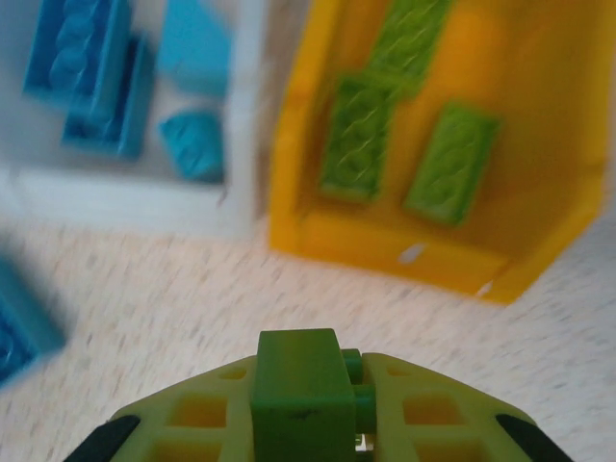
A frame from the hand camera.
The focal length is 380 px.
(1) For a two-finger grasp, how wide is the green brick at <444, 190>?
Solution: 32 mm
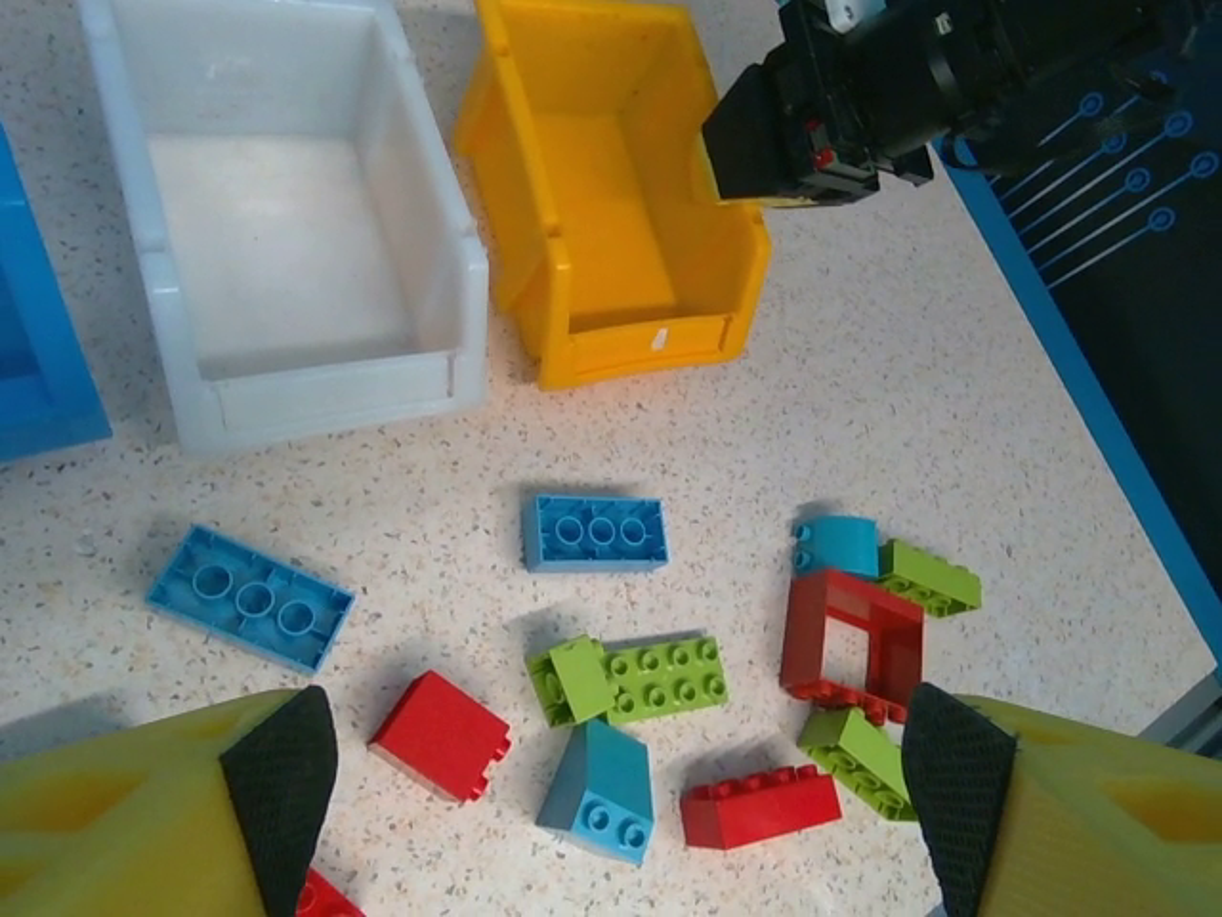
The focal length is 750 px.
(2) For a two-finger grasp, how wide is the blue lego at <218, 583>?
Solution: 31 mm
